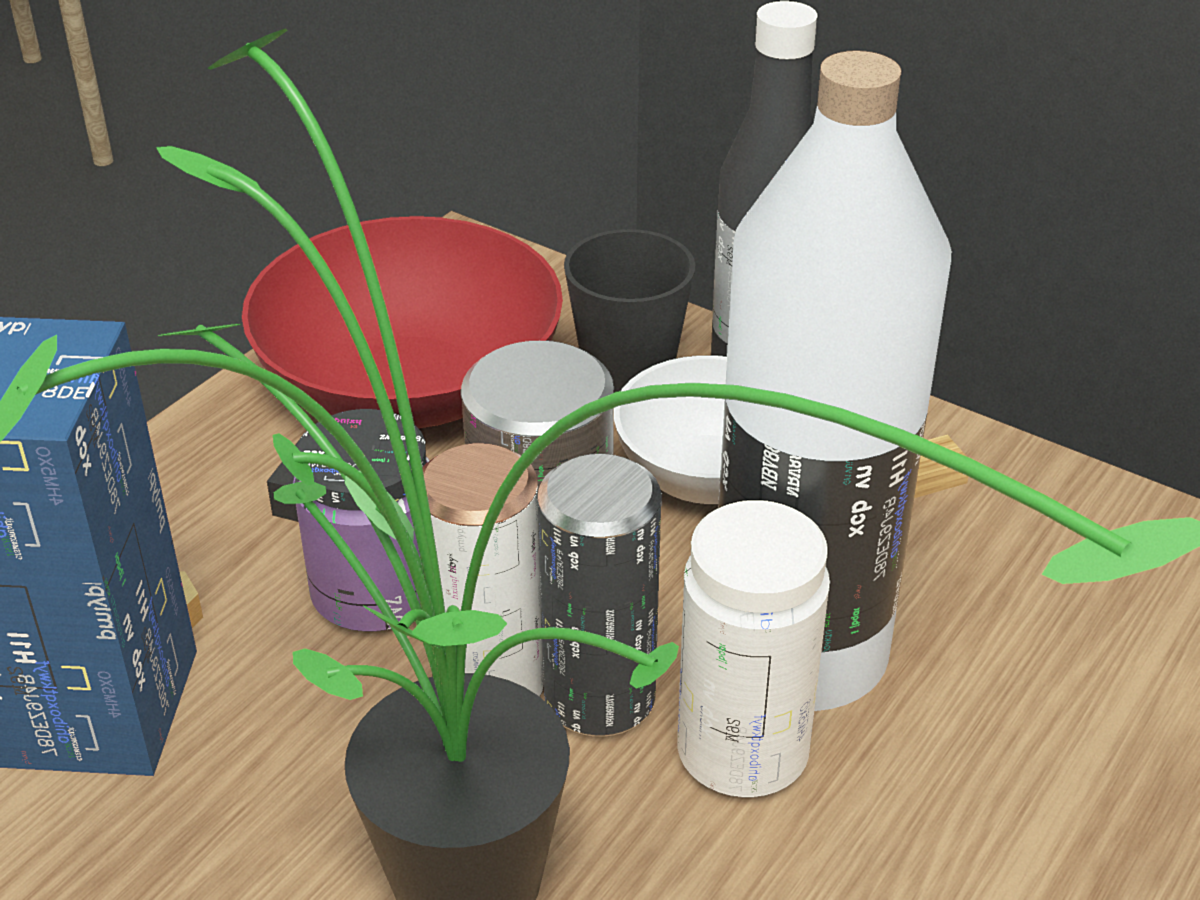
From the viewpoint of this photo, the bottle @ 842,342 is 67 centimetres away.
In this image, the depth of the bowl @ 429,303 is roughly 104 centimetres.
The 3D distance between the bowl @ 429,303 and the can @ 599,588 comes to 37 centimetres.
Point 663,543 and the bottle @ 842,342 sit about 25 centimetres from each other.
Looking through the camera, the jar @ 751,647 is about 70 centimetres away.
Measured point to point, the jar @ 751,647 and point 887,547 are 9 centimetres apart.
